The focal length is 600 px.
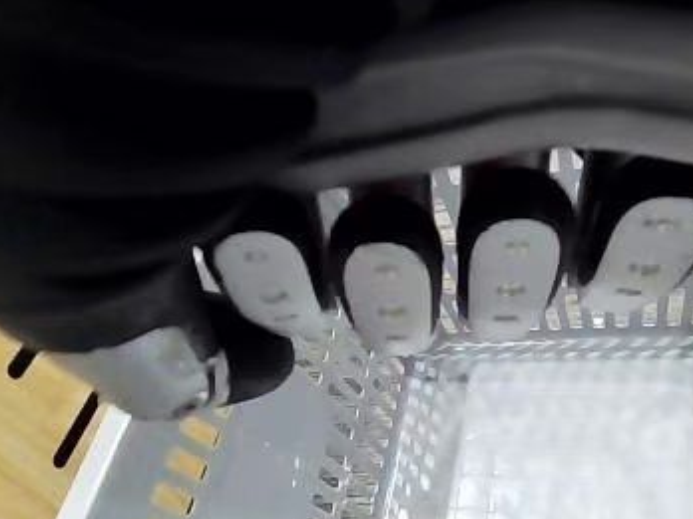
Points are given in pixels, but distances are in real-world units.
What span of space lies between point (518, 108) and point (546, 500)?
1.057ft

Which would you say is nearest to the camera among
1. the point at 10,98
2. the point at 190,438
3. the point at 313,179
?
the point at 10,98

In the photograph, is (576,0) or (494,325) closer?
(576,0)

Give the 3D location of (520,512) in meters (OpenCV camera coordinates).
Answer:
(0.102, 0.147, 0.330)

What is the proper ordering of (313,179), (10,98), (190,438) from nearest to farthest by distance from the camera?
(10,98) < (313,179) < (190,438)

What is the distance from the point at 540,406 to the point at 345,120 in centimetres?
33.6

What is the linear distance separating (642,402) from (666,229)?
0.998 feet

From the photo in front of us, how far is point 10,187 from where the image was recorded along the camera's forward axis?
0.058 m

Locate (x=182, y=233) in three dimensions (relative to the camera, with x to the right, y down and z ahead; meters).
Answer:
(-0.018, -0.003, 0.069)

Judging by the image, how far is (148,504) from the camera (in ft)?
0.676

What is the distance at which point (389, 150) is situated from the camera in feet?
0.229

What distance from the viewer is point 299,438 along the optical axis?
29.2 centimetres

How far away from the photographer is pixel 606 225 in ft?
0.271

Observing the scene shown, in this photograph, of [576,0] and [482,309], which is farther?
[482,309]

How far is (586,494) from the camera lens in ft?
1.058

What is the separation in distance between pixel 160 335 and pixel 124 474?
0.138m

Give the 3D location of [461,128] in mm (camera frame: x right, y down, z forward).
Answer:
(12, -14, 67)

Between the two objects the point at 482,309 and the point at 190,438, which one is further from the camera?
the point at 190,438

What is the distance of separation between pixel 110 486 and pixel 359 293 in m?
0.145

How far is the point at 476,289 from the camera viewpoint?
0.094m

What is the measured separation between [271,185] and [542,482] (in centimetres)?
31.9

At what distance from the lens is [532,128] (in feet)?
0.216

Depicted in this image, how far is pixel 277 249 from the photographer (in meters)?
0.084
